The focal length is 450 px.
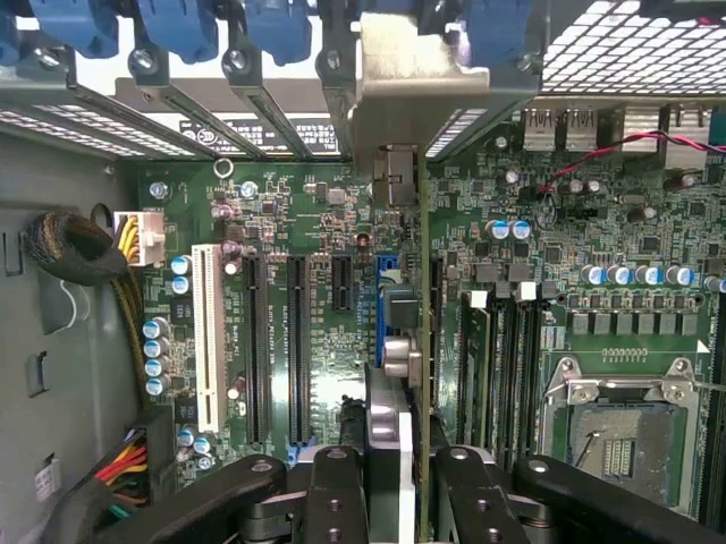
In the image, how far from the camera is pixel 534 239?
208 mm

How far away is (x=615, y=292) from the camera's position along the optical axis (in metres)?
0.210

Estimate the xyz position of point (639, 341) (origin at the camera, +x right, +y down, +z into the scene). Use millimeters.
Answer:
(133, 31, 213)

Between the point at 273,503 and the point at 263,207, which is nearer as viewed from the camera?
the point at 273,503

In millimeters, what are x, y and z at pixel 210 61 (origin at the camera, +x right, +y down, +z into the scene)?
(-32, -46, 94)

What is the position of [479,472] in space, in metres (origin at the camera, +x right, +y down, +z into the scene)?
(0.025, 0.042, 0.095)

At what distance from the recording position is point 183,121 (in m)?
0.135

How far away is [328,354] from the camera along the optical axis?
213 millimetres

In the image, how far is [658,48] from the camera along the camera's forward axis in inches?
4.81

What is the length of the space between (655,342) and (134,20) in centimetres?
23.9

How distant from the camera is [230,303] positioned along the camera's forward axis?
0.687 ft

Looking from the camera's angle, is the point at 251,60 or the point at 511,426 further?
the point at 511,426

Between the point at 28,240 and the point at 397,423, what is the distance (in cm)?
13.2

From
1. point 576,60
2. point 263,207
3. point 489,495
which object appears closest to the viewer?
point 489,495

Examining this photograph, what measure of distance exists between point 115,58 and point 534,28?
0.295 feet

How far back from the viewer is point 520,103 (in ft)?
0.345

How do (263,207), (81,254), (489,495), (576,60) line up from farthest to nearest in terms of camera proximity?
1. (263,207)
2. (81,254)
3. (576,60)
4. (489,495)

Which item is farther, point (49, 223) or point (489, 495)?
point (49, 223)

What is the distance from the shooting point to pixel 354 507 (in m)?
0.082

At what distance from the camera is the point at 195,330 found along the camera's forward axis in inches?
7.79

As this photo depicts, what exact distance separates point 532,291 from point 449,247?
4.2 centimetres

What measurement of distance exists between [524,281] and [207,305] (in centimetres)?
14.4
